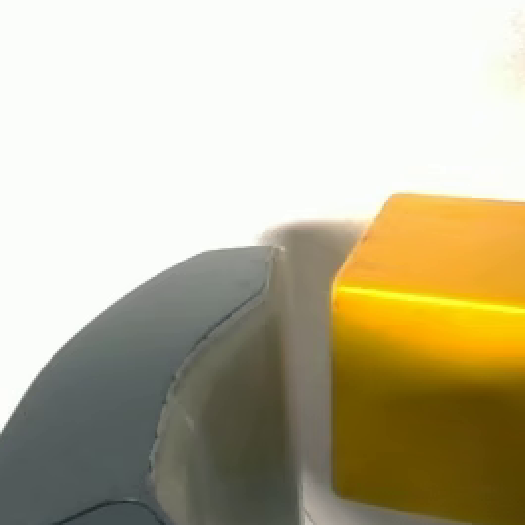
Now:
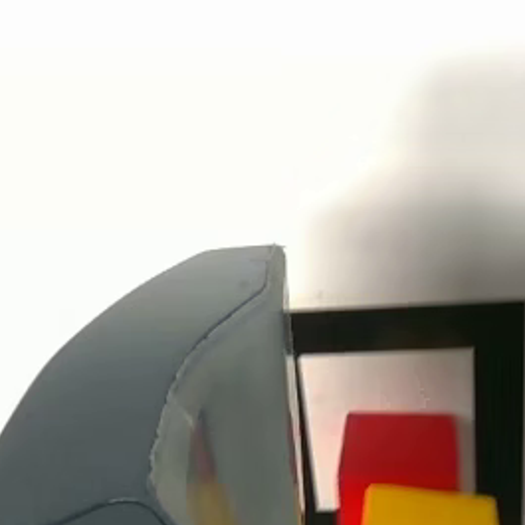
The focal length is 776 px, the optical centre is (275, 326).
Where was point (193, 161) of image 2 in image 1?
[444, 44]
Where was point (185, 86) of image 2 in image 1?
out of view
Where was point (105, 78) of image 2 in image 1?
out of view
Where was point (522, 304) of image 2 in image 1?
out of view
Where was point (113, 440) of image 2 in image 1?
on the gripper
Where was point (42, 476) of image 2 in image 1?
on the gripper
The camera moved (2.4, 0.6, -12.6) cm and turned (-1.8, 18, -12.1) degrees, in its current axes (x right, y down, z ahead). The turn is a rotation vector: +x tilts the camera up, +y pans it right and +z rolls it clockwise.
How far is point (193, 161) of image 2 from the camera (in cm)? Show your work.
Same point in image 1: (444, 44)
Lens distortion: small
With the camera's turn undone = (444, 44) rotated by (1.8, -18, 12.1) degrees = (256, 41)
Disparity in y = 41 − 161 = -120 px
Pixels from centre = 41 − 326 = -285 px
Depth = (focal length × move down − pixels from centre × move ahead) ÷ disparity = (776 × 0.6 − (-285) × (-12.6)) ÷ (-120) = (465.6 − 3591) ÷ (-120) = -3125.4 ÷ (-120) = 26.0 cm
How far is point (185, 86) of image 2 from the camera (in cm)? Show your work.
Same point in image 1: out of view, so can't triangulate
Estimated depth ≈ 24.5 cm
